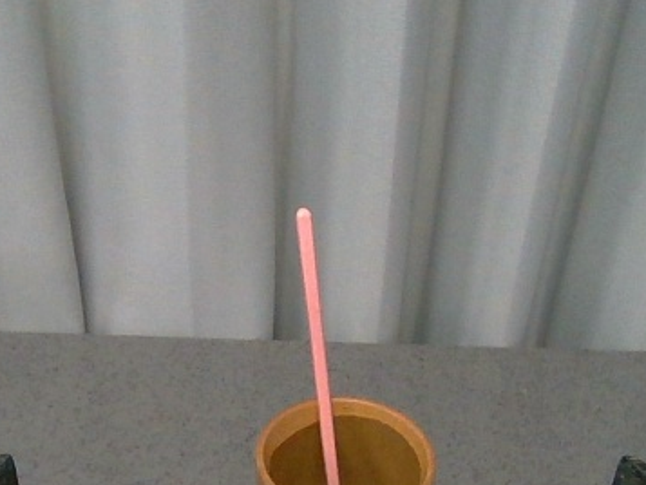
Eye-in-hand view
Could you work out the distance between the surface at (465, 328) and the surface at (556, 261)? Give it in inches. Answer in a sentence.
The distance separating the surface at (465, 328) and the surface at (556, 261) is roughly 4.0 inches.
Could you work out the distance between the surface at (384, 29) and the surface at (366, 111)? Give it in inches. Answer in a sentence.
The distance separating the surface at (384, 29) and the surface at (366, 111) is roughly 2.4 inches.
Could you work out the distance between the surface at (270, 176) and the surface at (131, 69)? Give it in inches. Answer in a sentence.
The distance separating the surface at (270, 176) and the surface at (131, 69) is roughly 5.3 inches.
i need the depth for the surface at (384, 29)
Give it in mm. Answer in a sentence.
The distance between the lens and the surface at (384, 29) is 535 millimetres.
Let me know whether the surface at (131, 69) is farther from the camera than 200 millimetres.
Yes.
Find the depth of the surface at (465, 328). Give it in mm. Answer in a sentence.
The distance from the camera to the surface at (465, 328) is 674 millimetres.
